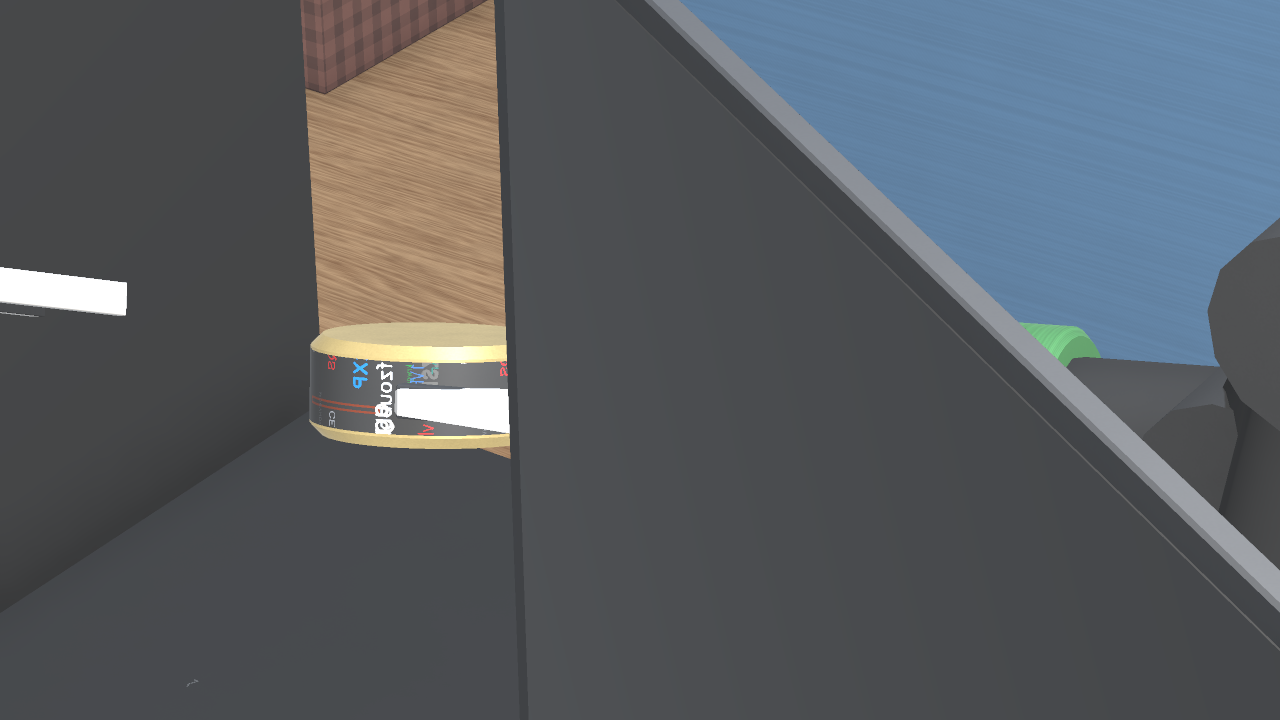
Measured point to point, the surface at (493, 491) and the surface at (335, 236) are 196 centimetres apart.
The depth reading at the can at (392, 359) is 155 centimetres.
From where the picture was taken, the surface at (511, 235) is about 131 centimetres away.
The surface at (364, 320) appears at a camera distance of 371 centimetres.
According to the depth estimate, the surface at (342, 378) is 156 centimetres from the camera.
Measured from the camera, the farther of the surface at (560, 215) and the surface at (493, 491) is the surface at (493, 491).
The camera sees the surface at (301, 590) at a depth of 184 centimetres.
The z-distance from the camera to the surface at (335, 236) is 384 centimetres.
